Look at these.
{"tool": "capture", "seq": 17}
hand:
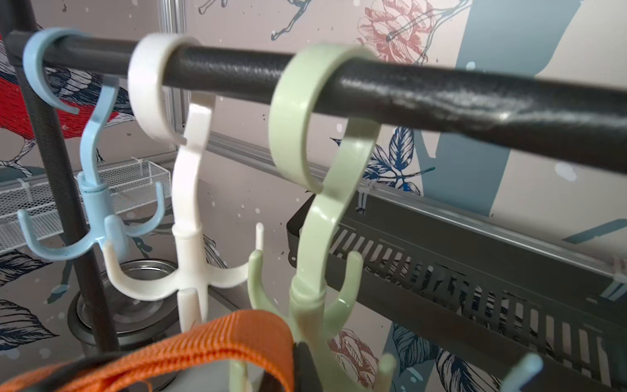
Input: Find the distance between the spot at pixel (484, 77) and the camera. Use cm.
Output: The z-distance from the camera to the spot at pixel (484, 77) is 6.7 centimeters.
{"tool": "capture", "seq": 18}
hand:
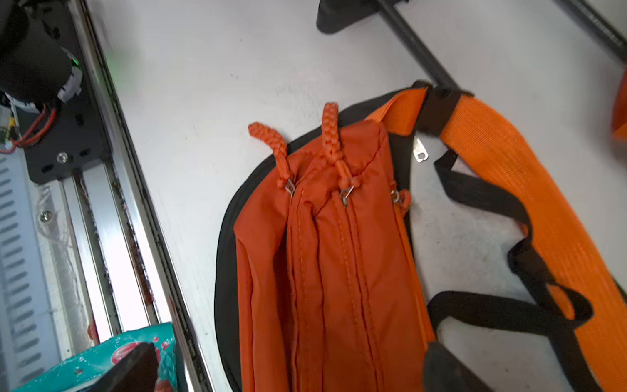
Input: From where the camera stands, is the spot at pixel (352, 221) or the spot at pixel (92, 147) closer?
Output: Between the spot at pixel (352, 221) and the spot at pixel (92, 147), the lens is nearest to the spot at pixel (352, 221).
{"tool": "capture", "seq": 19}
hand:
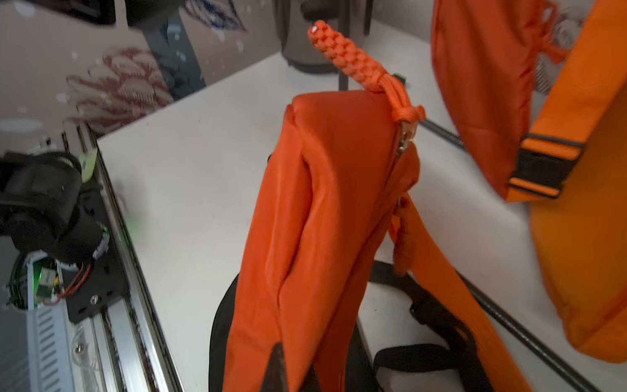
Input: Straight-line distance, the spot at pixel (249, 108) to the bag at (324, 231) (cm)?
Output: From the spot at pixel (249, 108) to the bag at (324, 231) it is 52.7 centimeters.
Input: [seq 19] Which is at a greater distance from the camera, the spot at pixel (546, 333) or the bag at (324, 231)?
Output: Out of the spot at pixel (546, 333) and the bag at (324, 231), the one further from the camera is the spot at pixel (546, 333).
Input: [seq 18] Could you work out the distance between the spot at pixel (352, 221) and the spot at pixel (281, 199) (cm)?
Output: The 3D distance between the spot at pixel (352, 221) and the spot at pixel (281, 199) comes to 5.7 centimeters.
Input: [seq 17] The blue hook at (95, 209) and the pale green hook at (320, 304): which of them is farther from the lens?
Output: Given the blue hook at (95, 209) and the pale green hook at (320, 304), the farther one from the lens is the blue hook.
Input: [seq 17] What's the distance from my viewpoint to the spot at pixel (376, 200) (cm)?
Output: The distance from the camera to the spot at pixel (376, 200) comes out to 41.8 centimeters.
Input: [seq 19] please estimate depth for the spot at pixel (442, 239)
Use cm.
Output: The spot at pixel (442, 239) appears at a camera distance of 38.2 centimeters.
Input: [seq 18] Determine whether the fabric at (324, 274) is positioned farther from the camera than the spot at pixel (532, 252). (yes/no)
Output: no
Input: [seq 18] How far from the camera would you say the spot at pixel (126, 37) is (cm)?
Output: Seen from the camera, the spot at pixel (126, 37) lies at a depth of 29.6 centimeters.
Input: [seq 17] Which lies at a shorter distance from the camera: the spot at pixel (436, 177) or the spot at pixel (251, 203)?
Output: Of the spot at pixel (436, 177) and the spot at pixel (251, 203), nearest the camera position is the spot at pixel (436, 177).
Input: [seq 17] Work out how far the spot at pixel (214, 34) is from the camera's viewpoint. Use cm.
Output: In camera coordinates, the spot at pixel (214, 34) has a depth of 54.4 centimeters.
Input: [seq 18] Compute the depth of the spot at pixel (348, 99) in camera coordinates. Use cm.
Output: Relative to the camera, the spot at pixel (348, 99) sits at a depth of 29.3 centimeters.
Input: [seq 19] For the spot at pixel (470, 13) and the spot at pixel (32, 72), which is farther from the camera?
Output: Checking the spot at pixel (470, 13) against the spot at pixel (32, 72), the farther from the camera turns out to be the spot at pixel (32, 72).
